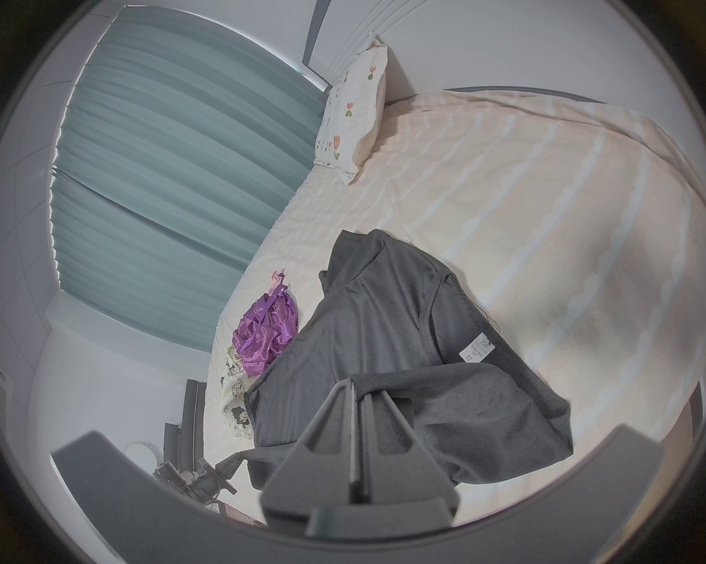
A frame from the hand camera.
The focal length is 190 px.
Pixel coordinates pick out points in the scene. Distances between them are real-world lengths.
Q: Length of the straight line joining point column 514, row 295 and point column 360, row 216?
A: ~34.3 centimetres
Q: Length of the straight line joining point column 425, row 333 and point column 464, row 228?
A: ~14.7 centimetres
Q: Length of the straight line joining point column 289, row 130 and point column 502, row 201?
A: ~154.6 centimetres
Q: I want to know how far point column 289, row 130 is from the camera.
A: ~114.8 centimetres
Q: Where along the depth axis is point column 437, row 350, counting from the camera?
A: ~19.4 centimetres
